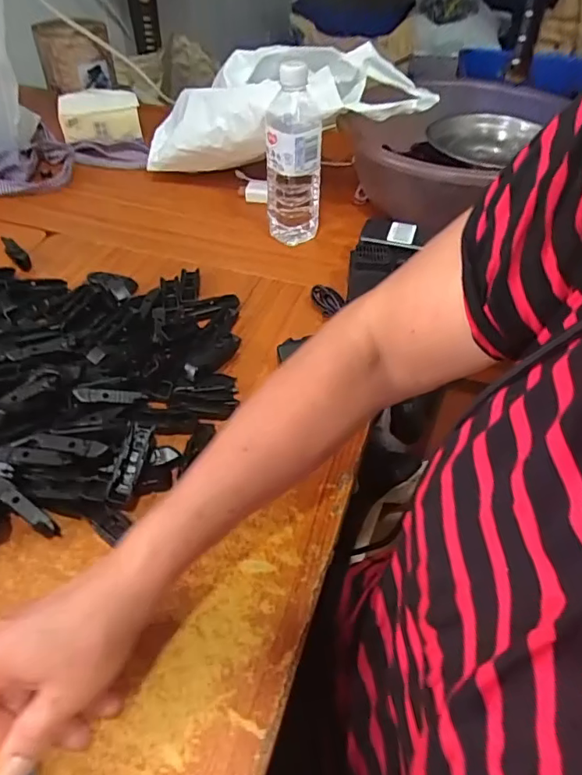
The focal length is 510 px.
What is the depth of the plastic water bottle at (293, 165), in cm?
64.5
